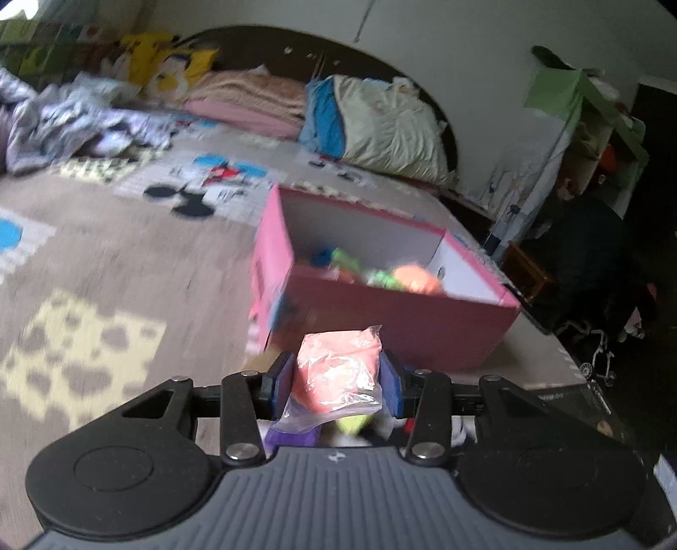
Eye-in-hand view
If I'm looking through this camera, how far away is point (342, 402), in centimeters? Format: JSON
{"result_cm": 13}
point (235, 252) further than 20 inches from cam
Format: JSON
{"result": false}
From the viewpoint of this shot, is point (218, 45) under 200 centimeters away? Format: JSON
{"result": true}
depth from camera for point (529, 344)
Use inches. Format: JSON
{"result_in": 19}
